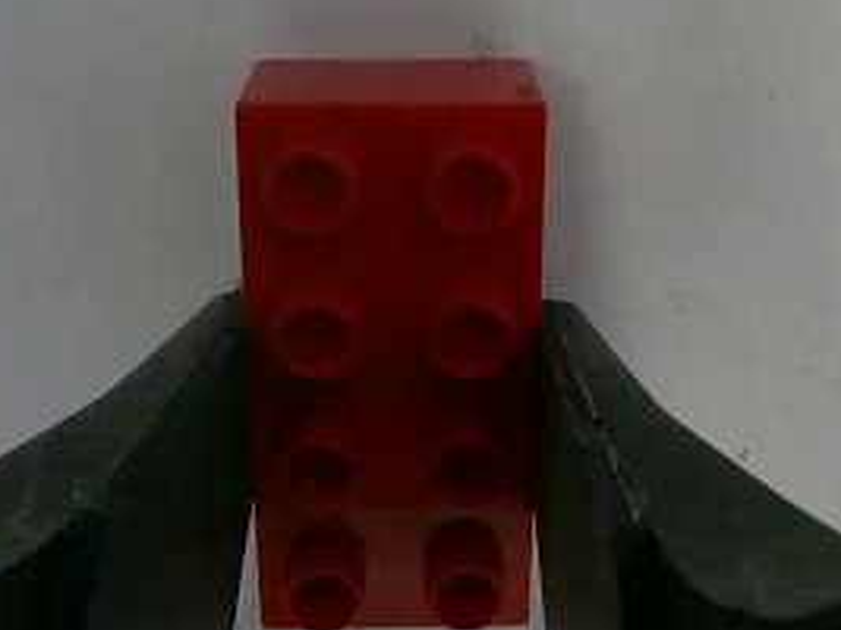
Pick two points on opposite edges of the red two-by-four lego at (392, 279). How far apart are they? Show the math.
True size ~ 6.5 cm
Edges: (392, 64), (392, 625)
Size in the image = 625 - 64 = 561 px
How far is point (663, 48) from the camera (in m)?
0.140
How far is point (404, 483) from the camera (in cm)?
13.7
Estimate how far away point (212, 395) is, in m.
0.116
